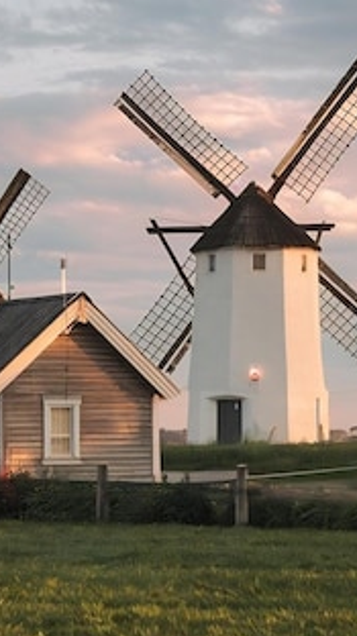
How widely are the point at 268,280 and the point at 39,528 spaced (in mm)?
28844

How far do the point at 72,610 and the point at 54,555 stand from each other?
8746 millimetres

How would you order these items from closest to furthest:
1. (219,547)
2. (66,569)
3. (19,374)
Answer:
(66,569), (219,547), (19,374)

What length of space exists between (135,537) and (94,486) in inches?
274

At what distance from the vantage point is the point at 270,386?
205ft

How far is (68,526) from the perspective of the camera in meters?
35.8

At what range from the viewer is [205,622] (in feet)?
57.1

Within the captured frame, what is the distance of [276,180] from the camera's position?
65536 millimetres

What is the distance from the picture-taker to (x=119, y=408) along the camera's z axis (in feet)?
154

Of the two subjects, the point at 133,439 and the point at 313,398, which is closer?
the point at 133,439

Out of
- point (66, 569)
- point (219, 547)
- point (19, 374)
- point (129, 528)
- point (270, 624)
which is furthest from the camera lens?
point (19, 374)

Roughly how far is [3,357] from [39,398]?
1558 mm

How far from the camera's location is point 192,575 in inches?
885

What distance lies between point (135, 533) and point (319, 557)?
7.62m

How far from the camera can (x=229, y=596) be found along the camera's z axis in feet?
65.4

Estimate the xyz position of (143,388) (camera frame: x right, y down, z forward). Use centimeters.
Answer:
(-93, 190, 4729)

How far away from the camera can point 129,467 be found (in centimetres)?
4727

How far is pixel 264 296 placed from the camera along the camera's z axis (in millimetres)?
62626

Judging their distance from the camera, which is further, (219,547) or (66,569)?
(219,547)

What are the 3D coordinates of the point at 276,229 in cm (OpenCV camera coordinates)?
(351, -318, 6318)

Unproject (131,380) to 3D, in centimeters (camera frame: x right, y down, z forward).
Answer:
(-126, 167, 4704)

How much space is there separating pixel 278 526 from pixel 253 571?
10.9 metres

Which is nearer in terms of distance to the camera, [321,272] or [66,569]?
[66,569]
